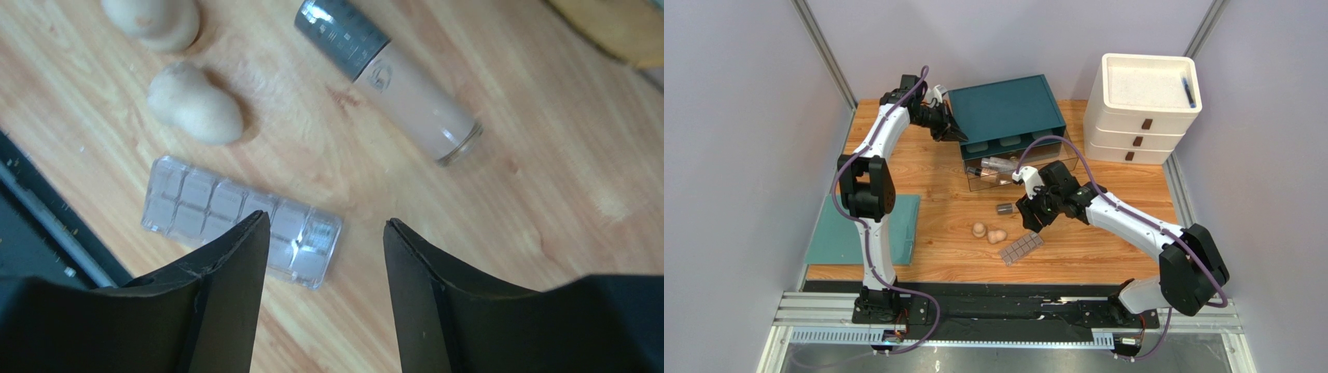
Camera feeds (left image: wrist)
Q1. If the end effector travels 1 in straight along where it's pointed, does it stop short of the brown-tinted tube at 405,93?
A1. yes

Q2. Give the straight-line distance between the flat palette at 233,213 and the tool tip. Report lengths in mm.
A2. roughly 90 mm

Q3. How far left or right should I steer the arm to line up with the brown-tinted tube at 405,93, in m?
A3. right: 0.041 m

